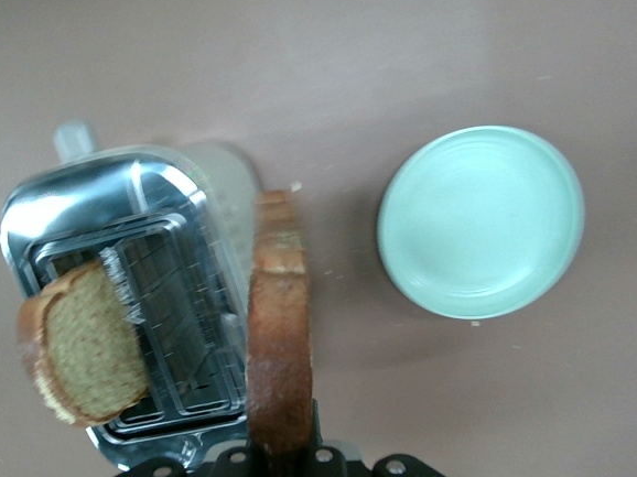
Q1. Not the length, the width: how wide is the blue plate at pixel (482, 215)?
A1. 20.5 centimetres, roughly.

